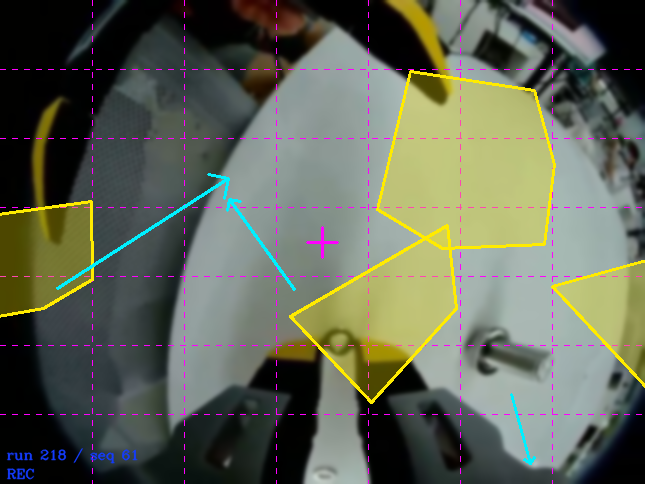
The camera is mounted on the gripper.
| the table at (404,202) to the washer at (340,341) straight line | 102 mm. |
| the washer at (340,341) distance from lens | 122 mm. |
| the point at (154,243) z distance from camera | 125 mm. |
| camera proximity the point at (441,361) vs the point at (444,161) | The point at (441,361). |
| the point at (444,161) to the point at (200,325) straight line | 225 mm. |
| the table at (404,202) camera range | 139 mm. |
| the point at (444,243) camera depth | 134 mm. |
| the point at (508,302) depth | 125 mm. |
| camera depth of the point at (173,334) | 123 mm. |
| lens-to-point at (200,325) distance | 125 mm. |
